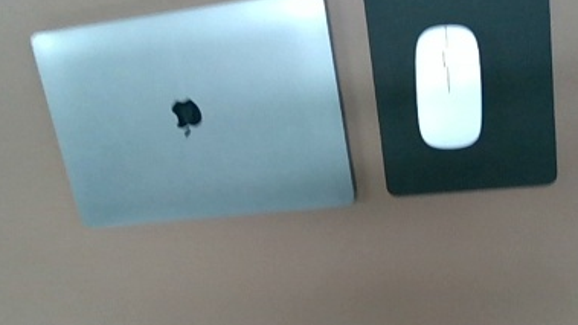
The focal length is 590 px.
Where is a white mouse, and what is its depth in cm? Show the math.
Pixel: (446, 51)
Edge pixels: (448, 25), (448, 148)
Size in pixels = 148 − 25 = 123 px
Real size ≈ 11.7 cm
Depth = focal length × real size ÷ size in pixels = 590 × 11.7 ÷ 123 = 56.1 cm
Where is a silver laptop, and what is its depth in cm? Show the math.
Pixel: (192, 112)
Edge pixels: (176, 12), (209, 215)
Size in pixels = √((209 − 176)² + (215 − 12)²) = 206 px
Real size ≈ 21.0 cm
Depth = focal length × real size ÷ size in pixels = 590 × 21.0 ÷ 206 = 60.1 cm
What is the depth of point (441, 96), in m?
0.56
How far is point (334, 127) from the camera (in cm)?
57.0
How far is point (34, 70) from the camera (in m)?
0.61
